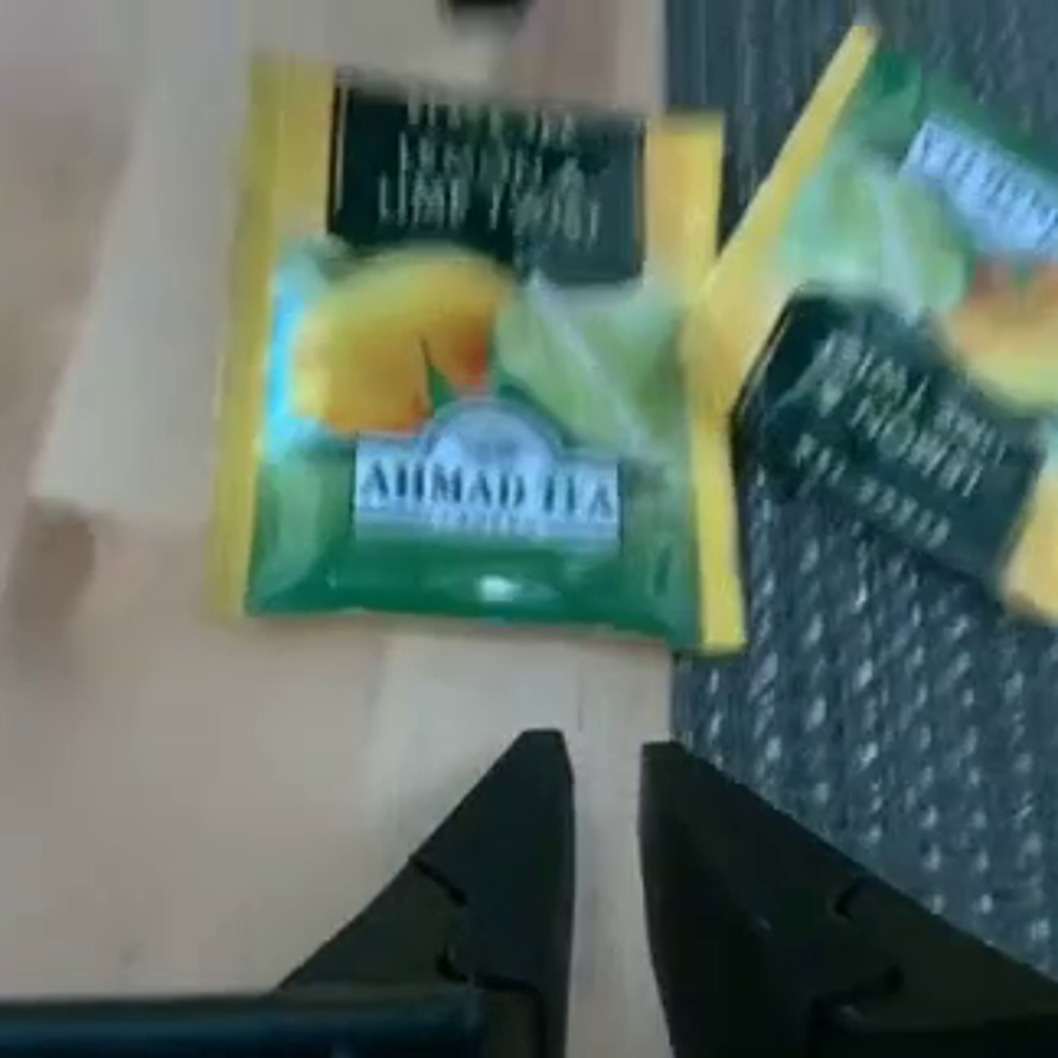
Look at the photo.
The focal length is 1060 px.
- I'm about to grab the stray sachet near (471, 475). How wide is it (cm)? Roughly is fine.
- 6 centimetres
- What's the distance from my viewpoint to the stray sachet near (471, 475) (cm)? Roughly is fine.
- 13 centimetres
